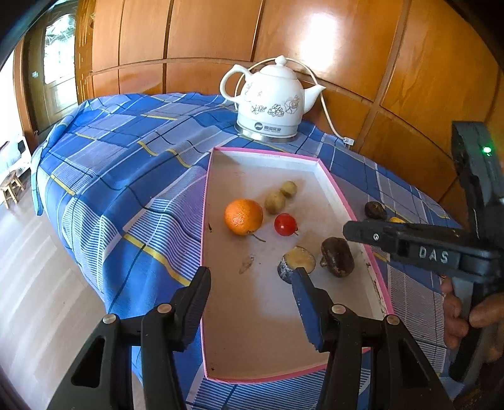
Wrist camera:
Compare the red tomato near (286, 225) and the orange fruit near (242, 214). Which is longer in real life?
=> the orange fruit
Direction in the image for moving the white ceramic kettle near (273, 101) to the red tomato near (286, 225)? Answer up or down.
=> down
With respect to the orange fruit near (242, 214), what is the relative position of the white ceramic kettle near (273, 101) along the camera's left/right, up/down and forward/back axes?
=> right: 0.055 m; up: 0.231 m; forward: 0.142 m
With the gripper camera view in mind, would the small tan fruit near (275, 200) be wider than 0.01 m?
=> yes
